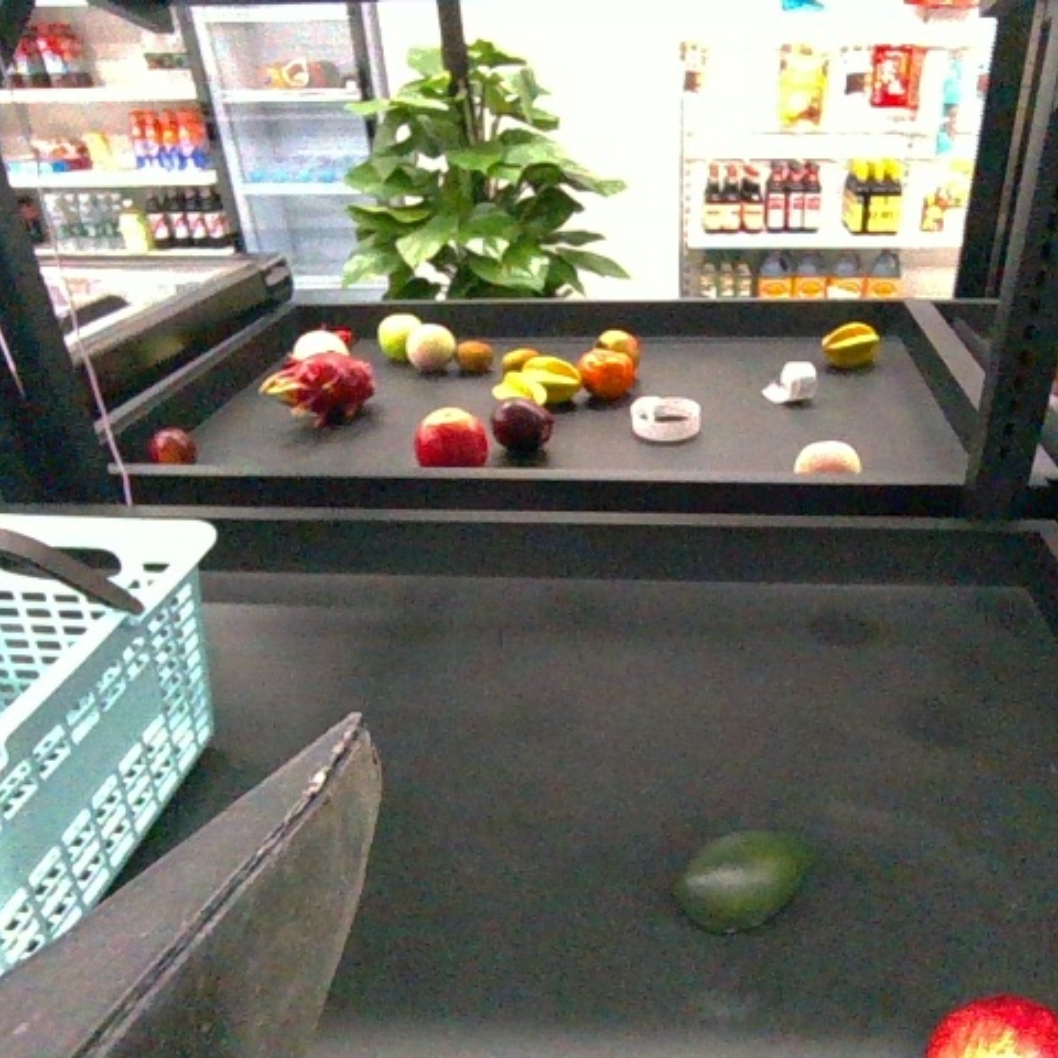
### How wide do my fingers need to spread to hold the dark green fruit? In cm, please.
Roughly 6.0 centimetres

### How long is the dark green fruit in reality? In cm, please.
Roughly 8.4 centimetres

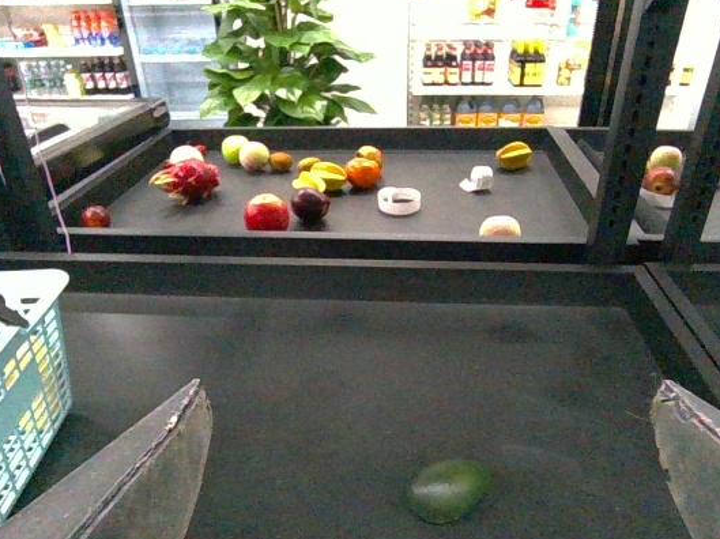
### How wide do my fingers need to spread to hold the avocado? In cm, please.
Roughly 6.4 centimetres

